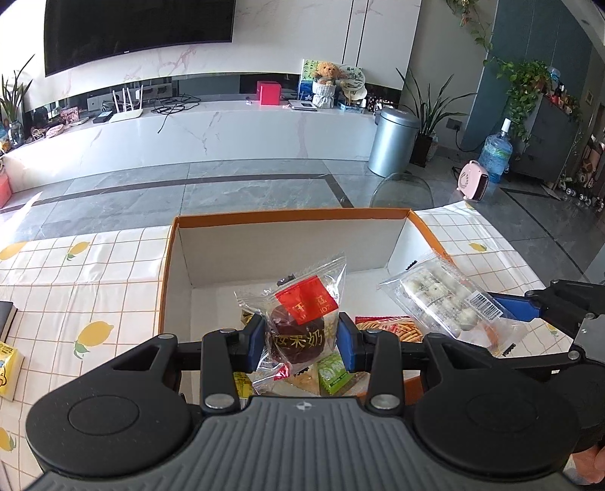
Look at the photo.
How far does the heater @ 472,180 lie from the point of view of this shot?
1.494 m
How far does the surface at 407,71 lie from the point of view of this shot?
1.558 m
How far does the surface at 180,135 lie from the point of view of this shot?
1.318 m
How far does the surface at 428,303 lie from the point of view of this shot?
0.178 m
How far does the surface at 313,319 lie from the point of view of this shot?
0.129 m
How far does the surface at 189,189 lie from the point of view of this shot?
1.256 m
